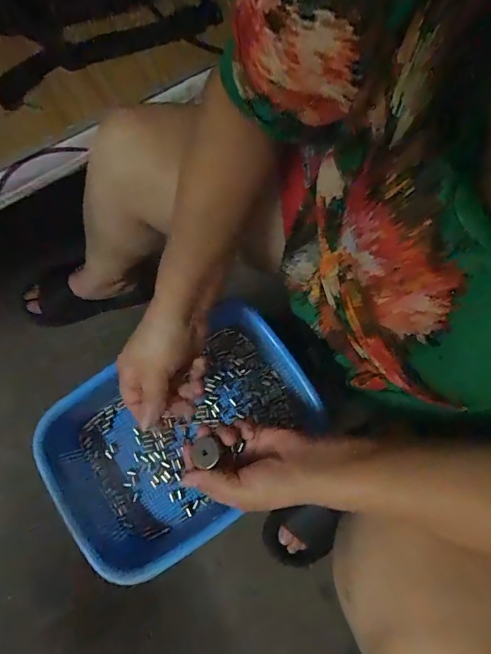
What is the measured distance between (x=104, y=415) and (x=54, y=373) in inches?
16.79

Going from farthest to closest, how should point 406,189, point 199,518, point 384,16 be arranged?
point 199,518, point 406,189, point 384,16

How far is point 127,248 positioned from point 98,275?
0.137 meters

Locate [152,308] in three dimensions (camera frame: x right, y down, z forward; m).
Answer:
(-0.083, -0.017, 0.362)

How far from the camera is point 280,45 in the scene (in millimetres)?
289

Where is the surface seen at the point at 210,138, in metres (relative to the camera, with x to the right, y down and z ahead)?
(-0.033, -0.174, 0.374)

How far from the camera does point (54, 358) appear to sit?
0.844 metres

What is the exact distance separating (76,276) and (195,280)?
443 millimetres

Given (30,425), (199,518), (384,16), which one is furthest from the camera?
(30,425)

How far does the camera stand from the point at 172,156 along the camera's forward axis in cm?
47.9

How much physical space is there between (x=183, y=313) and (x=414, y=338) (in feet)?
0.668

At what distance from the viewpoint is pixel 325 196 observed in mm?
435

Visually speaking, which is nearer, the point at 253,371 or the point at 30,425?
the point at 253,371

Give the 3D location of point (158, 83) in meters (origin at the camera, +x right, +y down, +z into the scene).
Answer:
(-0.110, -0.309, 0.516)

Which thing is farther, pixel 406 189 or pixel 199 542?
pixel 199 542

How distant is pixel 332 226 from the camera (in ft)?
1.434

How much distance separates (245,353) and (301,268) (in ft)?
0.419

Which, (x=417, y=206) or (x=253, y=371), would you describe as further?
(x=253, y=371)

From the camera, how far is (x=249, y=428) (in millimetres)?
387

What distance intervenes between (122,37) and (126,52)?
1.5 centimetres

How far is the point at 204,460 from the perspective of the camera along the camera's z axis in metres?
0.373

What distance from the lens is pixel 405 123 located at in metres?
0.258

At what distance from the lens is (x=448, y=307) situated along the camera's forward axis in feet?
0.977
